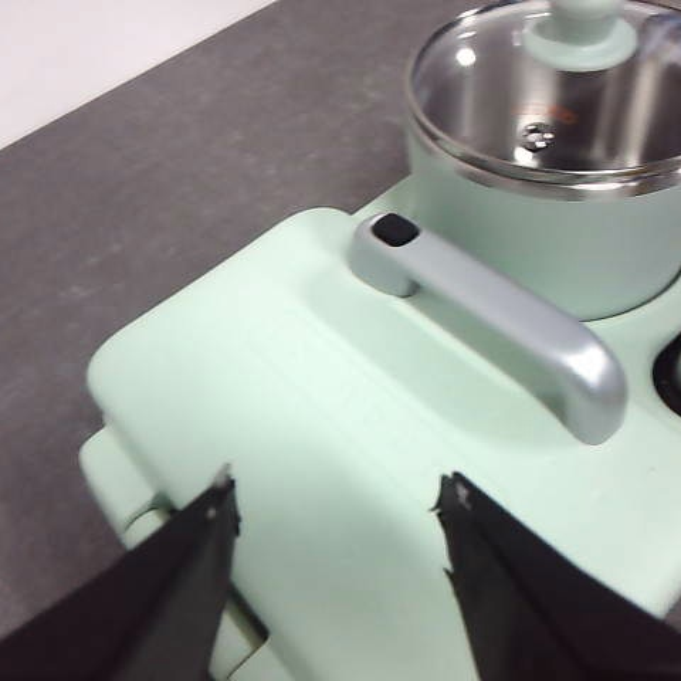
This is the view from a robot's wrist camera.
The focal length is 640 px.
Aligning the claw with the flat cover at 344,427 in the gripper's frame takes 0.1cm right and 5.9cm down.
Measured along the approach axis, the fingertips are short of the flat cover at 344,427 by 13.8cm.
